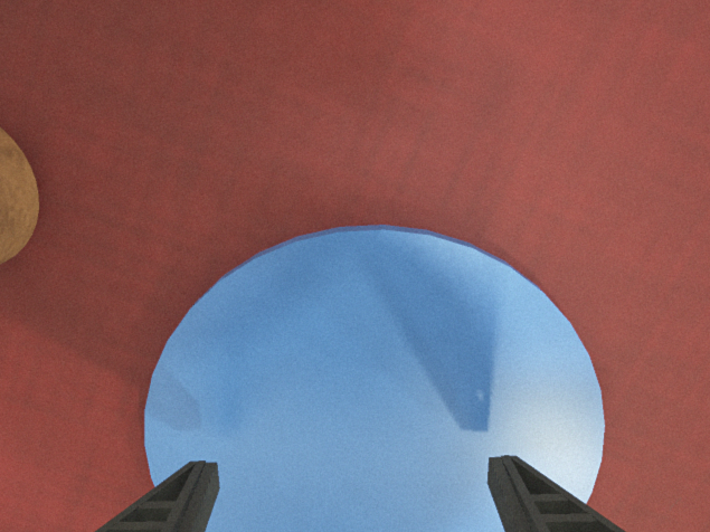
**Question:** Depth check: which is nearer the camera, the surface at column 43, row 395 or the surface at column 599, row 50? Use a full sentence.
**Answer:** Of the surface at column 43, row 395 and the surface at column 599, row 50, the shallower in depth is the surface at column 599, row 50.

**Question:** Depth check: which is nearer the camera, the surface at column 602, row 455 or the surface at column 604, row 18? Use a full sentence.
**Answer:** Of the surface at column 602, row 455 and the surface at column 604, row 18, the shallower in depth is the surface at column 604, row 18.

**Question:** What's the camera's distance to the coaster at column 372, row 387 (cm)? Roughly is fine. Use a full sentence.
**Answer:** The distance from the camera to the coaster at column 372, row 387 is 11 cm.

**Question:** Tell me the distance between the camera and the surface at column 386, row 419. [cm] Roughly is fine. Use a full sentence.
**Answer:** The photo places the surface at column 386, row 419 at a depth of 11 cm.

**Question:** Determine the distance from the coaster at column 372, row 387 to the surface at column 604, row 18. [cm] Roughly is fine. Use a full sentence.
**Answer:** The coaster at column 372, row 387 and the surface at column 604, row 18 sit about 8 cm from each other.

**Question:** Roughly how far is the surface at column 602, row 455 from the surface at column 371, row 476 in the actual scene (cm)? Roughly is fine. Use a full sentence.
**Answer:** A string stretched from the surface at column 602, row 455 to the surface at column 371, row 476 would measure 5 cm.

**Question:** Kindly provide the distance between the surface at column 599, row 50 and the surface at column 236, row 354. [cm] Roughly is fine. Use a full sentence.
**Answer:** The segment joining the surface at column 599, row 50 and the surface at column 236, row 354 has a length of 8 cm.

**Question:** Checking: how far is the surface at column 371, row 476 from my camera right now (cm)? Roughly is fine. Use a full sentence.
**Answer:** The surface at column 371, row 476 appears at a camera distance of 11 cm.

